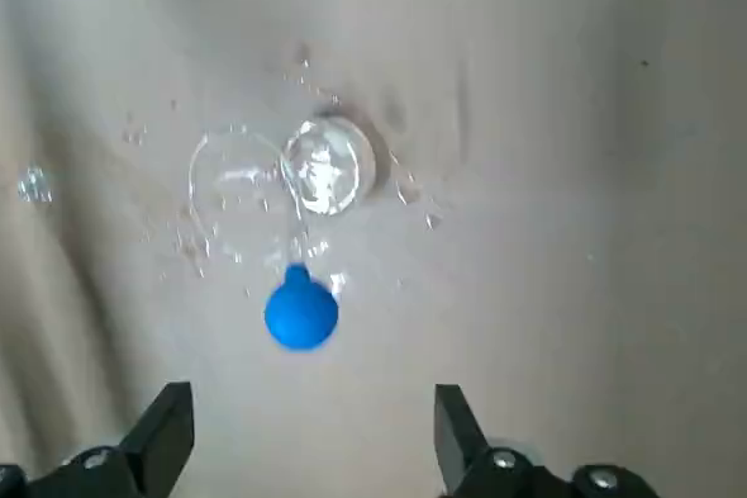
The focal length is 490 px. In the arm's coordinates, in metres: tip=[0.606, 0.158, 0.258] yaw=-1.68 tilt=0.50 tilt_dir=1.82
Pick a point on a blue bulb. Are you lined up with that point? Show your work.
Blue bulb: at (300, 309)
Spot straight below the gripper: (487, 210)
Error right in the image ≈ -0.050 m
Error up in the image ≈ -0.012 m
Image right, in the arm's axes = (cos(yaw), sin(yaw)) = (cos(-1.68), sin(-1.68)) = (-0.109, -0.994)
Image up, in the arm's axes = (-sin(yaw), cos(yaw)) = (0.994, -0.109)
Move = error right × image right + error up × image up = -0.050 × (-0.109, -0.994) + (-0.012) × (0.994, -0.109) = (-0.006, 0.051) m
New position = tip + move = (0.606, 0.158) + (-0.006, 0.051) = (0.600, 0.209) m
Length of the move = √((-0.006)² + 0.051²) = 0.051 m
Lined up (within 0.02 m)? 0.051 ≥ 0.02, so no
